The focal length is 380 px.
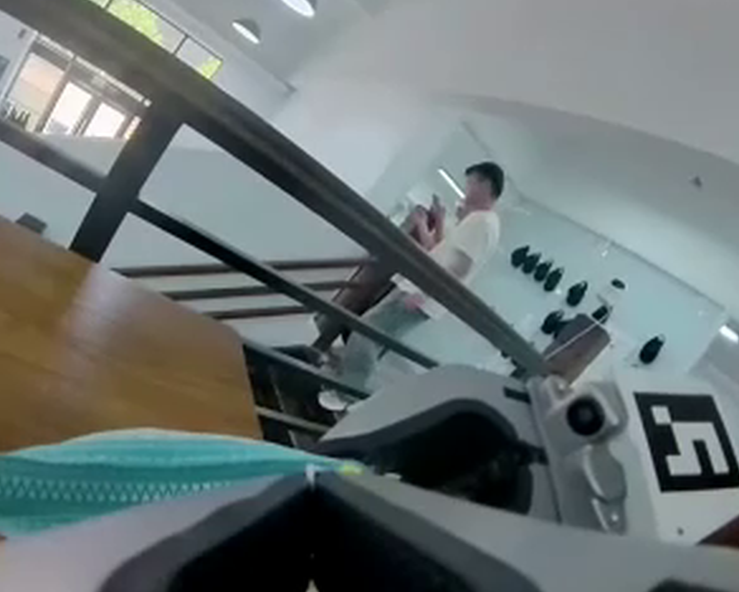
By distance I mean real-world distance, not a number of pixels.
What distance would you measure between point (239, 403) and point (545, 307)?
12.174ft

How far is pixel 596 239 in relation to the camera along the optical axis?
3.532 m

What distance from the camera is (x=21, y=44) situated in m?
3.824

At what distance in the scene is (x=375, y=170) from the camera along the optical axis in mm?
3460

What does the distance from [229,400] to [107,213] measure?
387 millimetres

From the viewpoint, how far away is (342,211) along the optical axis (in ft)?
2.232

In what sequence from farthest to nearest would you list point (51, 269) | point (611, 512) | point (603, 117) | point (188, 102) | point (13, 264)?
1. point (603, 117)
2. point (188, 102)
3. point (51, 269)
4. point (13, 264)
5. point (611, 512)

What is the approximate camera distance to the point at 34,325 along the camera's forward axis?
28.0cm

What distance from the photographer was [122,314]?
0.396m

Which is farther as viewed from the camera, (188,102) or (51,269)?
(188,102)

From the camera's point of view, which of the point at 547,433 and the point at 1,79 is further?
the point at 1,79

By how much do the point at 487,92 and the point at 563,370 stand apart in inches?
83.04

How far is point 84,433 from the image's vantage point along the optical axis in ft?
0.814

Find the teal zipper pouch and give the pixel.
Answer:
[99, 474]

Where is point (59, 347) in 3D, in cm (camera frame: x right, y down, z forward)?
(-29.2, 5.2, 28.8)

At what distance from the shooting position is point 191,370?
41.8 cm

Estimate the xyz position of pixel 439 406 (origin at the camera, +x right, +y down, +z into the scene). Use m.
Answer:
(0.031, 0.048, 0.164)

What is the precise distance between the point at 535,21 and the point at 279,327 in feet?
9.877
